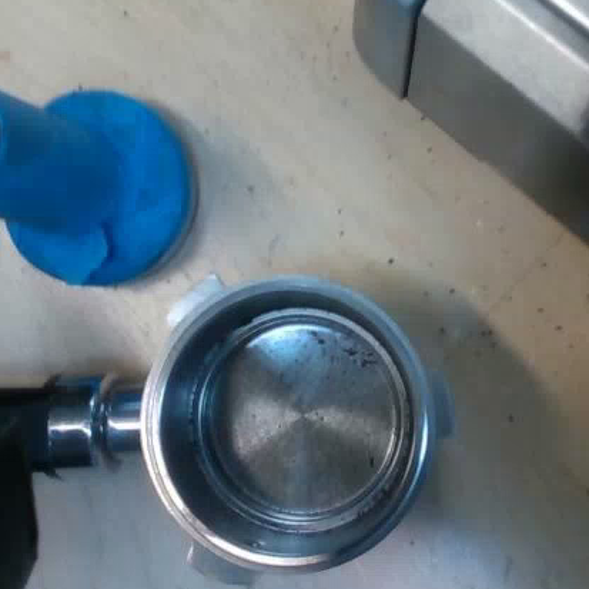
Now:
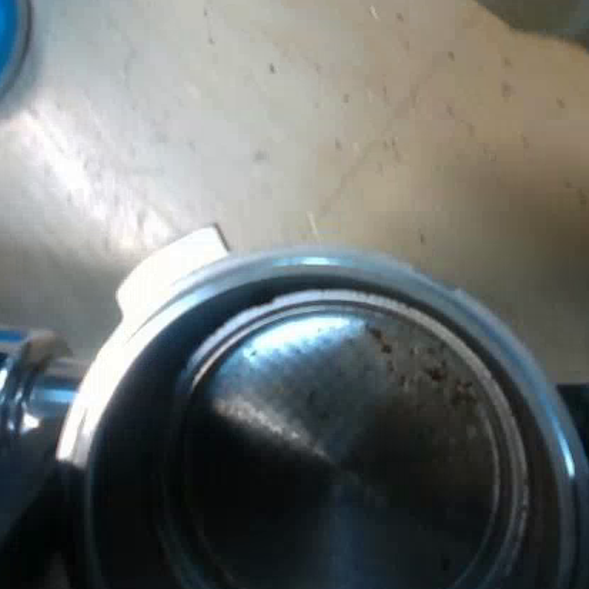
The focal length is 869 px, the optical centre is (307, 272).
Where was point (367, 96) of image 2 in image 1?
[469, 290]
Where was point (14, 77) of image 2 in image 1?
[178, 249]
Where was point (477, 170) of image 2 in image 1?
[560, 362]
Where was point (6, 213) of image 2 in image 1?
[155, 358]
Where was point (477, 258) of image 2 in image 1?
[556, 438]
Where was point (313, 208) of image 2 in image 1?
hidden
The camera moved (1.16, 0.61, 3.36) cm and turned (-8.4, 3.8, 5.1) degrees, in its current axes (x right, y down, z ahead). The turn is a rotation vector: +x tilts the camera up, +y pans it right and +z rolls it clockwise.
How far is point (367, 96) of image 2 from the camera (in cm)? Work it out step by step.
Same point in image 1: (469, 290)
Lens distortion: small
Without the rotation = (469, 290) rotated by (8.4, -3.8, -5.1) degrees = (406, 151)
Parallax in y = 151 - 96 = 55 px
Pixels from centre = 151 - 272 = -121 px
Depth = (focal length * move down - pixels from centre * move ahead) / parallax = (869 * 0.61 - (-121) * 3.36) / 55 = (530.09 - (-406.56)) / 55 = 936.65 / 55 = 17.0 cm
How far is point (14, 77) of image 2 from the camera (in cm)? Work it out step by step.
Same point in image 1: (178, 249)
Lens distortion: small
Without the rotation = (178, 249) rotated by (8.4, -3.8, -5.1) degrees = (109, 134)
Parallax in x = 109 - 14 = 95 px
Pixels from centre = 109 - 307 = -198 px
Depth = (focal length * move right - pixels from centre * move ahead) / parallax = (869 * 1.16 - (-198) * 3.36) / 95 = (1008.04 - (-665.28)) / 95 = 1673.32 / 95 = 17.6 cm
